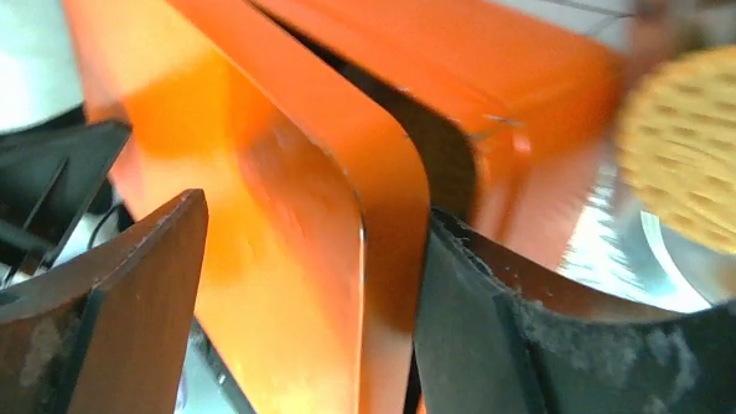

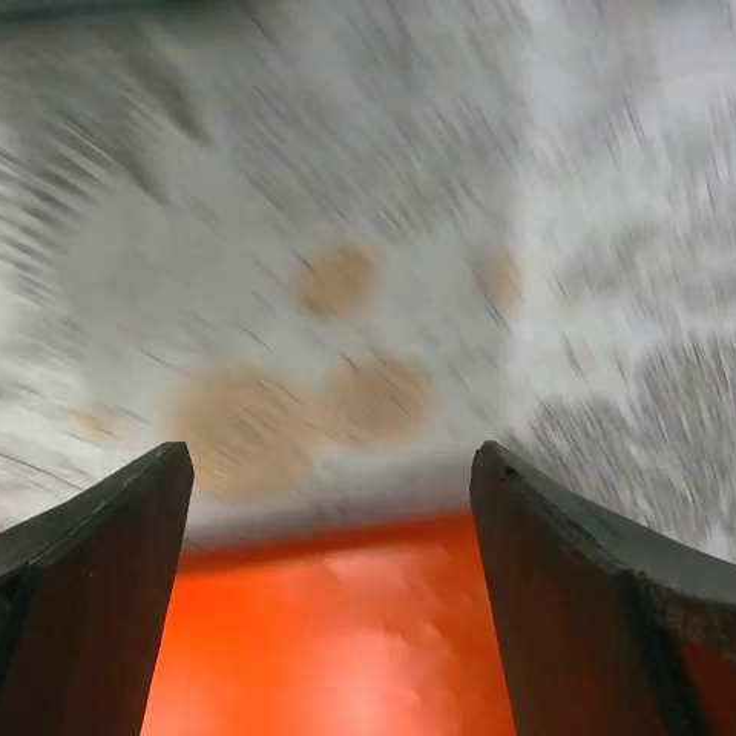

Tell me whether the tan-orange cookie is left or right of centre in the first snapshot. right
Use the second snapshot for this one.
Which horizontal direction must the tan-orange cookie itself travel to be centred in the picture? right
